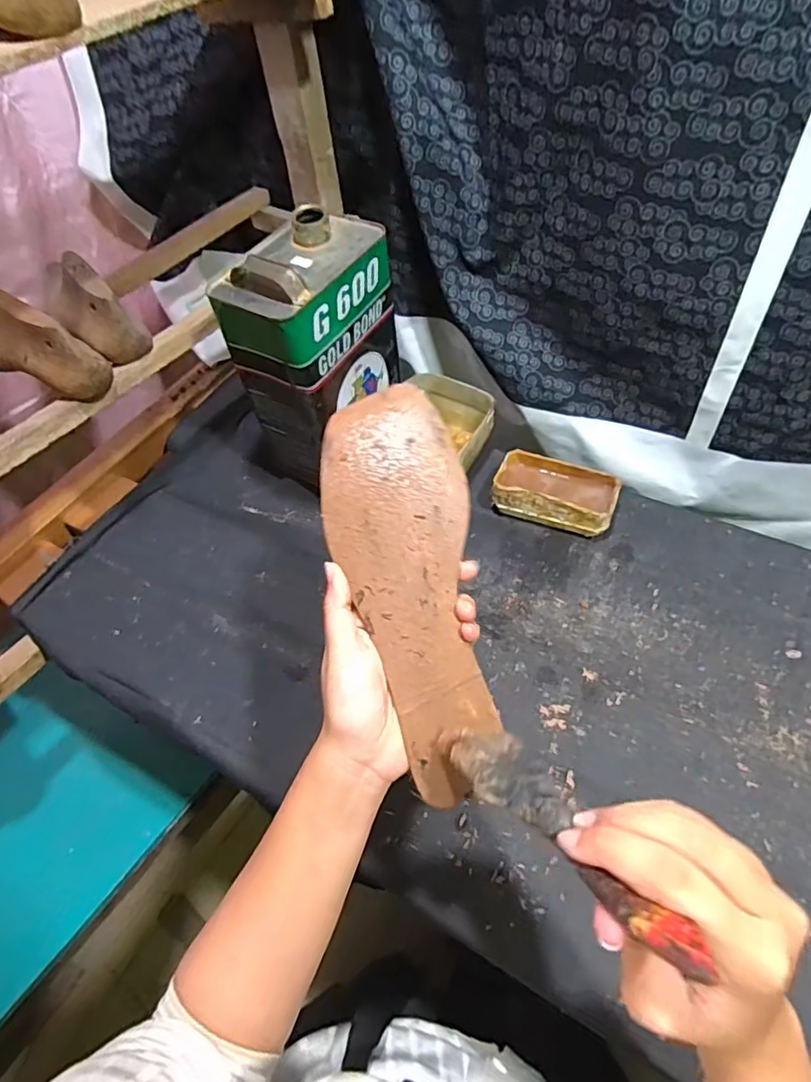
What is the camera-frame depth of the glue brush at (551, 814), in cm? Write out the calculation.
Edges: (464, 735), (706, 983)
Real size parallel to the image plane ≈ 14.9 cm
Size in pixels = sqrt((706 - 464)^2 + (983 - 735)^2) = 347 px
Focal length ≈ 570 px
Distance = focal length * real size / size in pixels = 570 * 14.9 / 347 = 24.5 cm
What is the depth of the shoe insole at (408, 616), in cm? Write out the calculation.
Edges: (379, 392), (438, 809)
Real size parallel to the image plane ≈ 24.9 cm
Size in pixels = sqrt((438 - 379)^2 + (809 - 392)^2) = 421 px
Distance = focal length * real size / size in pixels = 570 * 24.9 / 421 = 33.7 cm
